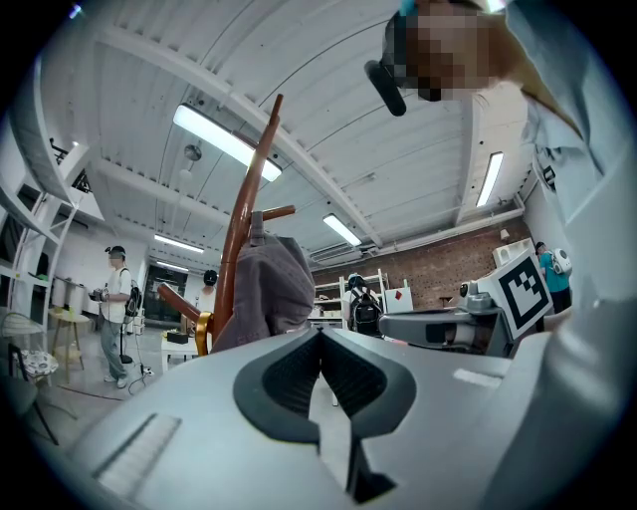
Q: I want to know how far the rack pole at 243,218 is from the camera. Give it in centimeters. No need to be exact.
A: around 22 cm
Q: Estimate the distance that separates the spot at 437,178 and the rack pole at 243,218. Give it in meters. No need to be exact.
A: around 2.89 m
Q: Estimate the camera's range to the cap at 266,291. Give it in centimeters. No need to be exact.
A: around 17 cm
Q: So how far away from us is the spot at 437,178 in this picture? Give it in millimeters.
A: around 1913 mm
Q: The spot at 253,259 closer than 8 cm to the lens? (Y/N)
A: N
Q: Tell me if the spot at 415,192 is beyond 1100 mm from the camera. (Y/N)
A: Y
